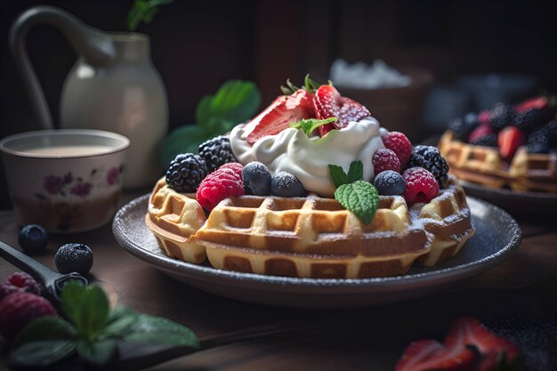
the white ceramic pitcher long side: 16.7cm
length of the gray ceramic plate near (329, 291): 21.0cm
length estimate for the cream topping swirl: 8.9cm
